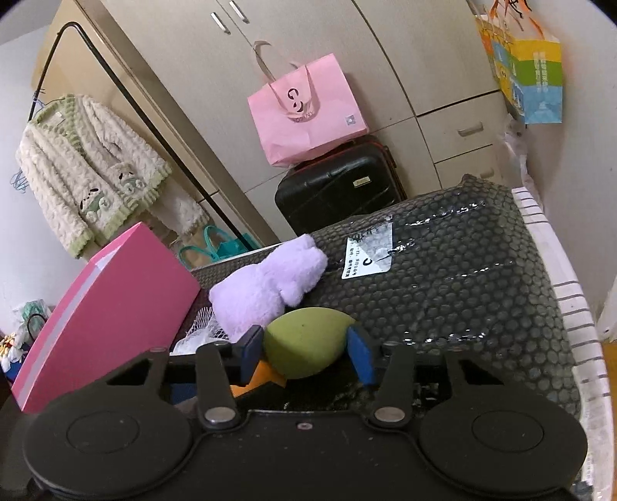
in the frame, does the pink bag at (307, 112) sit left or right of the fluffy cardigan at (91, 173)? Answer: right
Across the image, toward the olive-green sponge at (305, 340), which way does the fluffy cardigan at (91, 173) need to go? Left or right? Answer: right
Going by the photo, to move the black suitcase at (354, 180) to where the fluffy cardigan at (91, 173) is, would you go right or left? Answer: left
